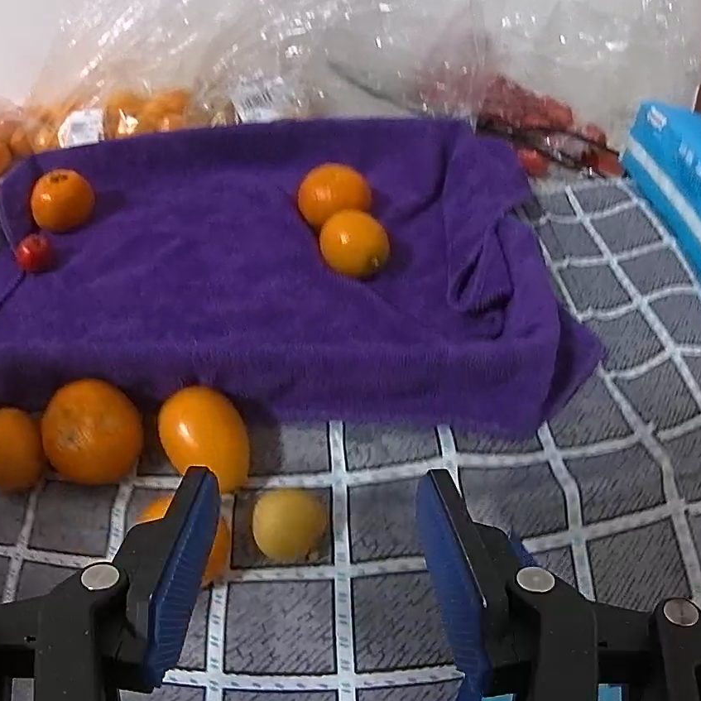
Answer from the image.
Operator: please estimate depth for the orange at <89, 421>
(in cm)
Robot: Around 17.5cm.
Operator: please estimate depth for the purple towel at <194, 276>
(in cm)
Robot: Around 26.3cm.
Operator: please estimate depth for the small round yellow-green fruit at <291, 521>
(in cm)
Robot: Around 16.0cm.
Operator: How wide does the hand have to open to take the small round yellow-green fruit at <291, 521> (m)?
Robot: Around 0.025m.
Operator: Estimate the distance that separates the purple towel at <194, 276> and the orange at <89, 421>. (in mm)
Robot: Around 112mm.
